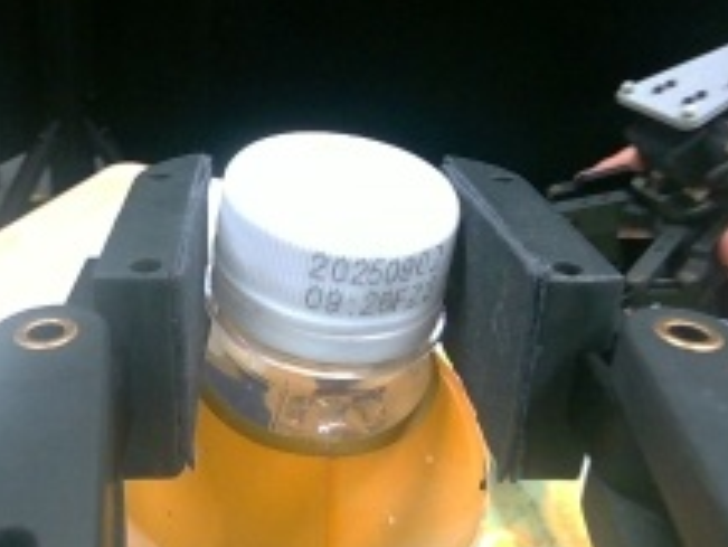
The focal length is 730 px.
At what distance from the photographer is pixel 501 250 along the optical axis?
0.295ft

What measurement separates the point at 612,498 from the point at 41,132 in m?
1.66

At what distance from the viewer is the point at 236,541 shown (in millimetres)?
98

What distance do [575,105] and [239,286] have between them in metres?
1.06

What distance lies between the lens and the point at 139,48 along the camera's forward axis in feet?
4.71

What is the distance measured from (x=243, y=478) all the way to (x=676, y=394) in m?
0.06

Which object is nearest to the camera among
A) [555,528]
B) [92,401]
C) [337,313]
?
[92,401]

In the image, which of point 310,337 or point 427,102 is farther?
point 427,102

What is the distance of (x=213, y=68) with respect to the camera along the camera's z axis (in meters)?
1.37

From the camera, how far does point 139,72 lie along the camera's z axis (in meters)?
1.46

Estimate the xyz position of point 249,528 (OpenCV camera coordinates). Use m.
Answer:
(-0.015, 0.034, 0.098)

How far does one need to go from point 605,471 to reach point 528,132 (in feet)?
3.58

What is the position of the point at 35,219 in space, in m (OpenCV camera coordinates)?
(-0.264, -0.043, 0.556)

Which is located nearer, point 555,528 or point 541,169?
point 555,528

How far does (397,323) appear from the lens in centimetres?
9.3

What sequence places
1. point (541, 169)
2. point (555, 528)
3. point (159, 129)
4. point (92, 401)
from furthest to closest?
point (159, 129) > point (541, 169) > point (555, 528) > point (92, 401)

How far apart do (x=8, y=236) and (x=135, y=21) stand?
1024 millimetres

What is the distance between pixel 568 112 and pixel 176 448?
1079mm

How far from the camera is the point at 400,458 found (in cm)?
10.3

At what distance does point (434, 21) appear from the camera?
1125 mm

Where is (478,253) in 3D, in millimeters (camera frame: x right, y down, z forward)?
(14, -3, 97)

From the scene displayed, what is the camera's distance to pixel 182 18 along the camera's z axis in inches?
53.29

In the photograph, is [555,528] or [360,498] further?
[555,528]
